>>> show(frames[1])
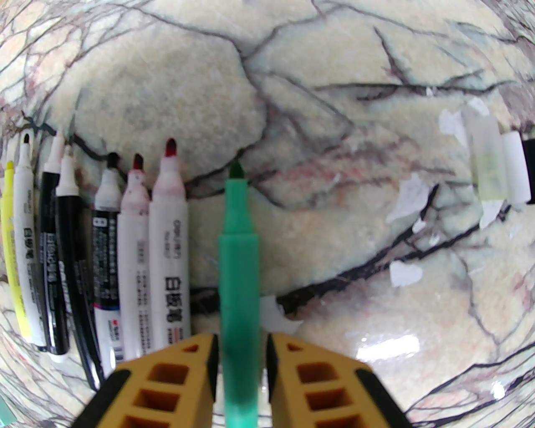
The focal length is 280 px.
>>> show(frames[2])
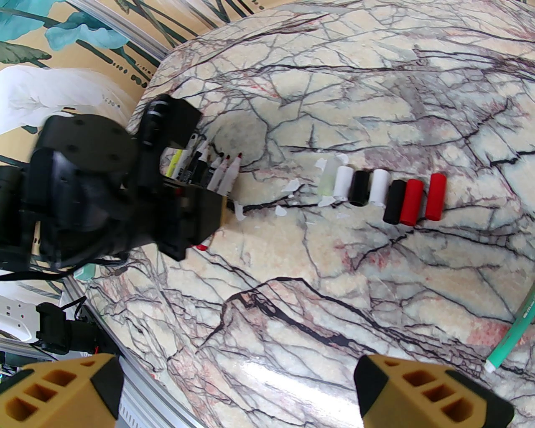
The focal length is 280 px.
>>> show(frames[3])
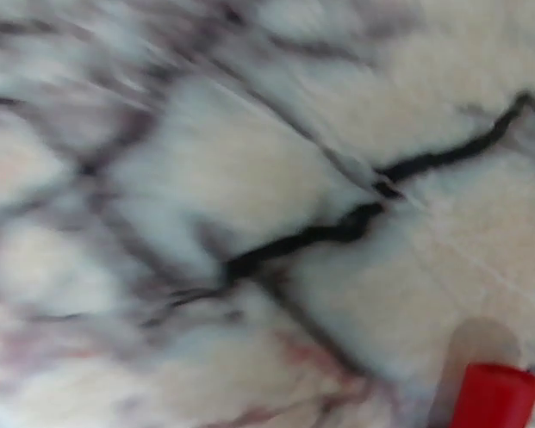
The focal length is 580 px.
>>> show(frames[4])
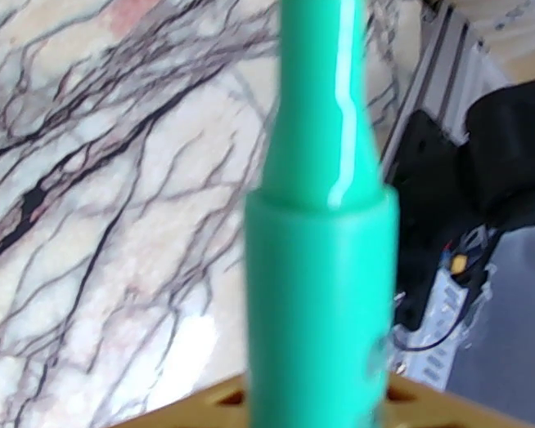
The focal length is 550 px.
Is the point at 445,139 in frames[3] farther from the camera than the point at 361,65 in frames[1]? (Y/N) Y
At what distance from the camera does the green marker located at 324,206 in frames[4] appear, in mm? 46 mm
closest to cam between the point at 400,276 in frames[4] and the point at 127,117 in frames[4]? The point at 127,117 in frames[4]
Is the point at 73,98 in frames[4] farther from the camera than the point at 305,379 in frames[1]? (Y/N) Y
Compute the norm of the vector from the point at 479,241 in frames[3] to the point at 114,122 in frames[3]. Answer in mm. 84 mm
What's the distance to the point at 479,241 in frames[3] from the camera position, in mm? 121 mm
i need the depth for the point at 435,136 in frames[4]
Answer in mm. 459 mm
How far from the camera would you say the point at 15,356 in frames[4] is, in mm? 229 mm
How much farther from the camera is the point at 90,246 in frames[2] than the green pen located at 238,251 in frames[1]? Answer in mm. 96 mm
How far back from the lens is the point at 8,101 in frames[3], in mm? 123 mm
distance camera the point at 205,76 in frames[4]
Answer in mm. 344 mm
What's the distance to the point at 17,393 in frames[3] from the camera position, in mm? 124 mm
